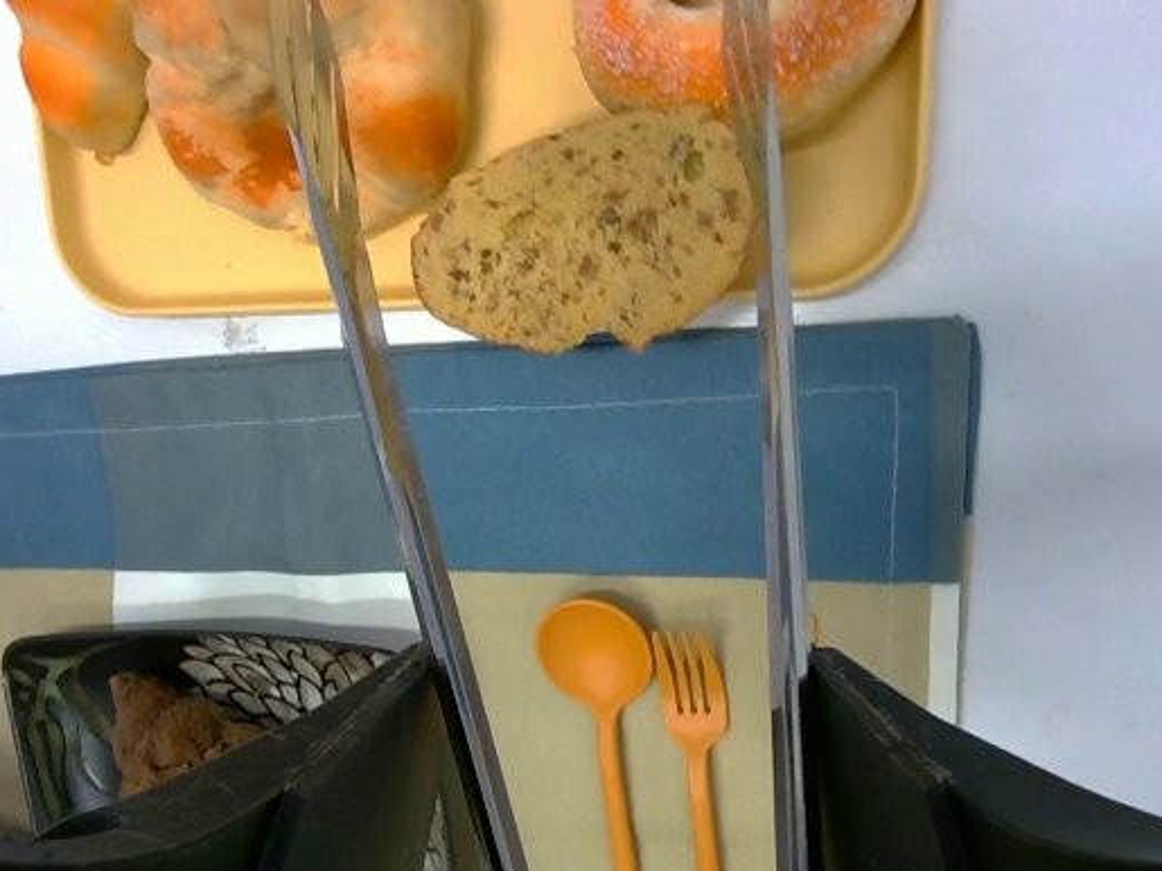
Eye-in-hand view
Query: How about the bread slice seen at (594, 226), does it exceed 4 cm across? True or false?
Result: true
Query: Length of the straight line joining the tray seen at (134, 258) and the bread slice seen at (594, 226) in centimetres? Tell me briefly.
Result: Around 19.2 cm, point to point.
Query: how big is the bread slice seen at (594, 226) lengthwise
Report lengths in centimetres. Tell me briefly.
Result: 10.4 cm, roughly.
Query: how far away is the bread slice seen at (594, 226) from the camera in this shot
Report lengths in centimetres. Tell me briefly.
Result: Somewhere near 25.0 cm.
